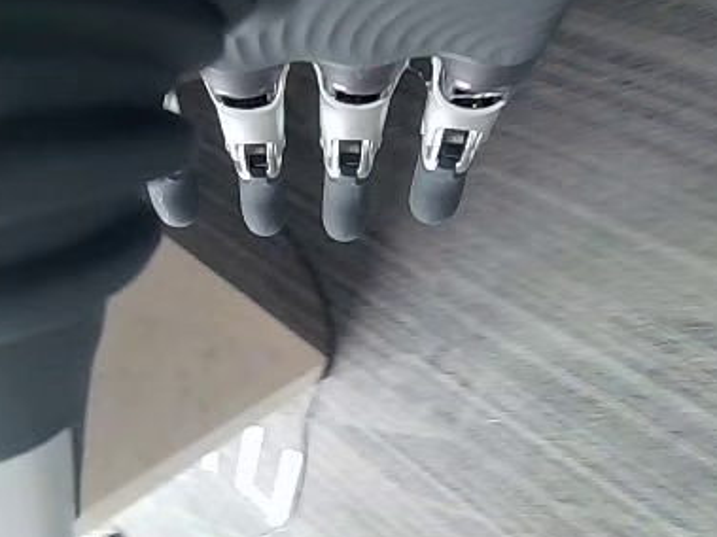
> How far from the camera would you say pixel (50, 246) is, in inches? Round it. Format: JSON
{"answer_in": 2}
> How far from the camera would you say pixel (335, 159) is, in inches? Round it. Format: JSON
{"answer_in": 8}
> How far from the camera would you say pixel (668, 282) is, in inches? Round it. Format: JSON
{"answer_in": 25}
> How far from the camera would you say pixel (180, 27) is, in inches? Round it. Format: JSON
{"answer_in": 2}
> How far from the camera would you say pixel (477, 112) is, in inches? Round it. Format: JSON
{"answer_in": 7}
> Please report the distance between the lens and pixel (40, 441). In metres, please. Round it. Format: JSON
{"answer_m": 0.06}
